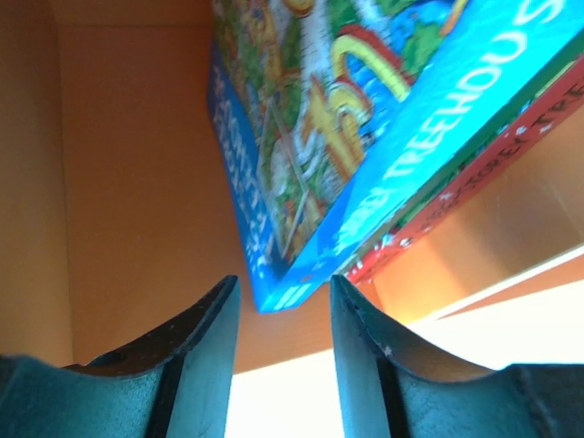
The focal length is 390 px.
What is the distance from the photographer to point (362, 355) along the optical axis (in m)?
0.08

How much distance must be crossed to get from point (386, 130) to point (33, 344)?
135 millimetres

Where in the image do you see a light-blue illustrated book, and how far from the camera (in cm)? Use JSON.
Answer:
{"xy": [375, 115], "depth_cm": 7.0}

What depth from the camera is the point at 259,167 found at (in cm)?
14.8

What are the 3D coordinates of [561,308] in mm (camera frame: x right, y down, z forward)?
(217, 72, 310)

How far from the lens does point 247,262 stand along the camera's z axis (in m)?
0.20

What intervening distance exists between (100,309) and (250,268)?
69mm

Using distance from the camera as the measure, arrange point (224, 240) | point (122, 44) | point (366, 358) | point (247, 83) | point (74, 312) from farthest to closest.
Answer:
point (122, 44)
point (224, 240)
point (74, 312)
point (247, 83)
point (366, 358)

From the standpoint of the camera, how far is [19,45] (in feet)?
0.56

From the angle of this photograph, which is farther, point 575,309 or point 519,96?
point 575,309

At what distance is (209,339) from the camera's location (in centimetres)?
8.8

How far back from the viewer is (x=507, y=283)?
12.9cm

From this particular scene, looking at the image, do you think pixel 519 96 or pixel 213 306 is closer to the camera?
pixel 519 96

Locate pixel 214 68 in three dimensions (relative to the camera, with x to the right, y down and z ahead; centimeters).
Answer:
(-3.9, -7.6, 19.9)

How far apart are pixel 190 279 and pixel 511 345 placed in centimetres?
31.9

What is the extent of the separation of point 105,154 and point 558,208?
7.85 inches

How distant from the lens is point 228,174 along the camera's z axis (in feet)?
0.69

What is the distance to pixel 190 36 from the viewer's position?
257 mm
